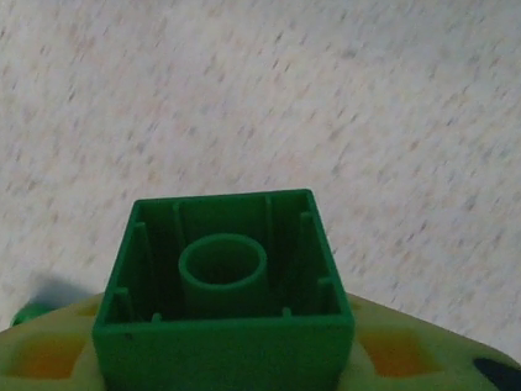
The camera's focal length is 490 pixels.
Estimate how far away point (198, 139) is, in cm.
25.2
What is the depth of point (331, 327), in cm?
6.5
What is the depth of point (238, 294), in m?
0.080
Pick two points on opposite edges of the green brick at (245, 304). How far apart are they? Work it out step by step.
Physical size: about 3.6 cm
Opposite edges: (100, 306), (348, 304)
Apparent size = sqrt((348 - 100)^2 + (306 - 304)^2) = 248 px
